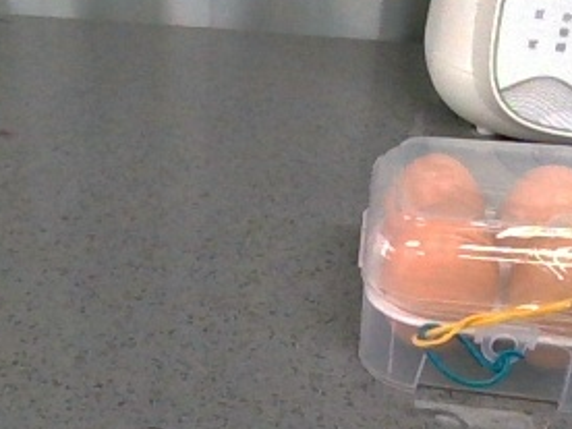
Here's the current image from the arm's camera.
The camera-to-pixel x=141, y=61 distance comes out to 26 inches.
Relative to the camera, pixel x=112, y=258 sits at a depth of 15 inches.
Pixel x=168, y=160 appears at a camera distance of 19 inches.
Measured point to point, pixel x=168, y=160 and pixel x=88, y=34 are 12 inches apart.
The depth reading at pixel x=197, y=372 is 12 inches.
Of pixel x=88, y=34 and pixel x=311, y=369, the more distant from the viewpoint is pixel x=88, y=34.
